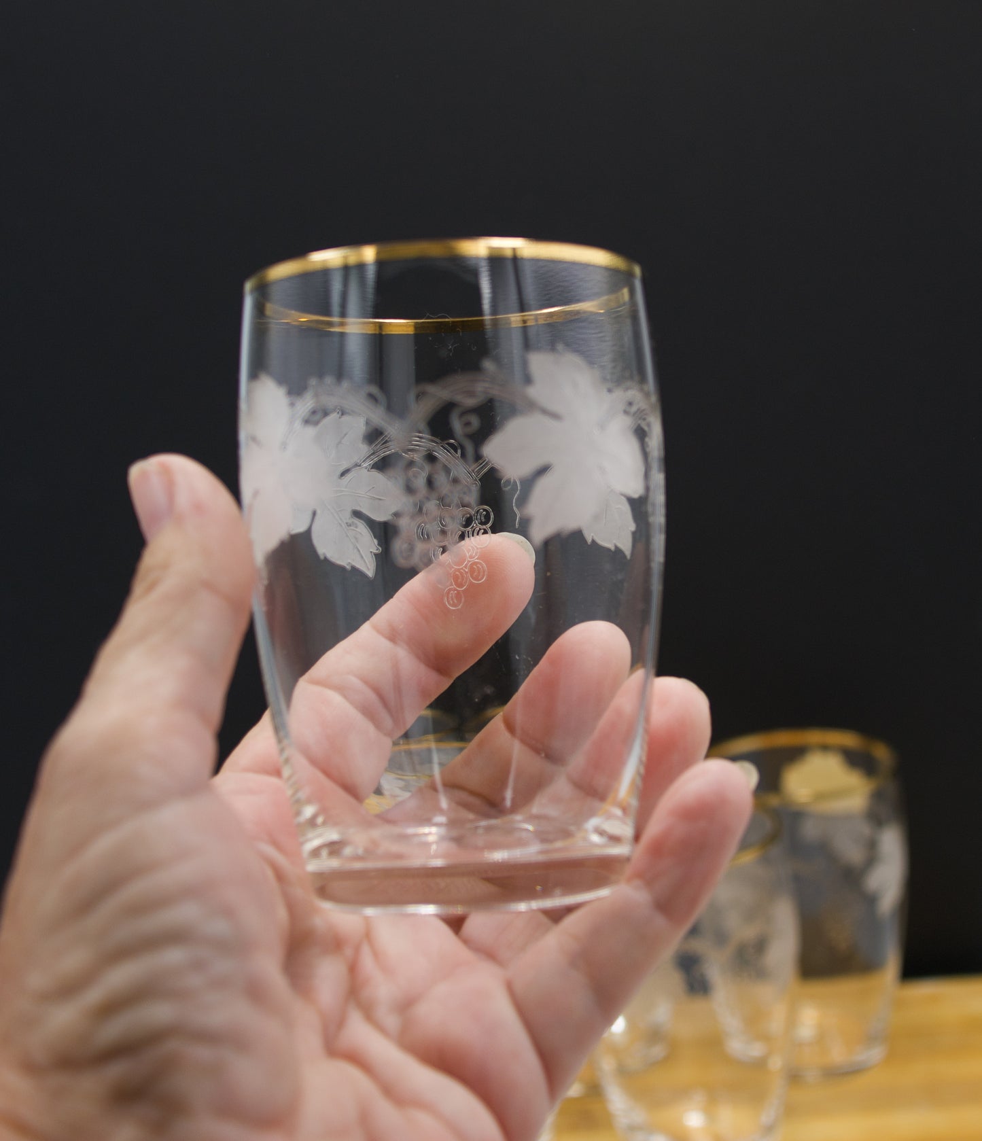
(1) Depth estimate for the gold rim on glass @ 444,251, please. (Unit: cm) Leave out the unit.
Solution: 26.4
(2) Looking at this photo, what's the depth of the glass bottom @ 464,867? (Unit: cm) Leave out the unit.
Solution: 27.2
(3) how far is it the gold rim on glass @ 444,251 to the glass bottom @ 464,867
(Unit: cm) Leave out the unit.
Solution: 9.1
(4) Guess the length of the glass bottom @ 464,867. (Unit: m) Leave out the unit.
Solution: 0.048
